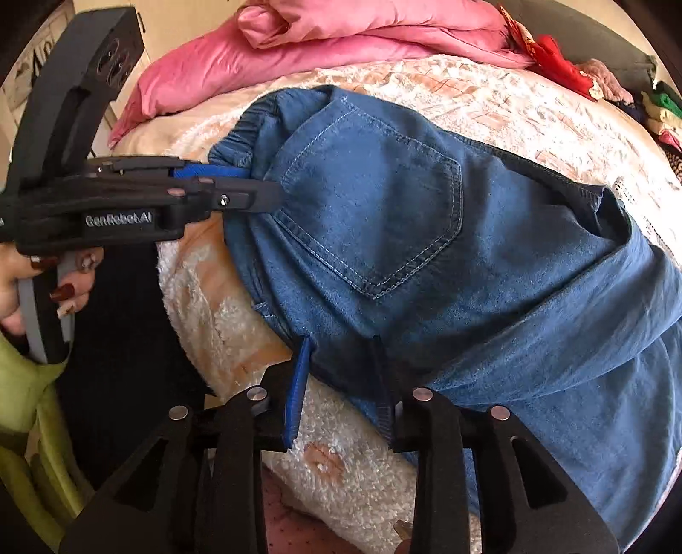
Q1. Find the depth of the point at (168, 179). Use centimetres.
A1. 8.9 cm

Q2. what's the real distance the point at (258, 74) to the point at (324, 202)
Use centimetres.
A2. 50.2 cm

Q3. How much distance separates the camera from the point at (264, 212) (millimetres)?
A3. 140 mm

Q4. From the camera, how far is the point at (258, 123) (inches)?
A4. 6.2 in

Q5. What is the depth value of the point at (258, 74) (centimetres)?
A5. 40.6 cm

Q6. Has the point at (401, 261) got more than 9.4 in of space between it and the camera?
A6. no

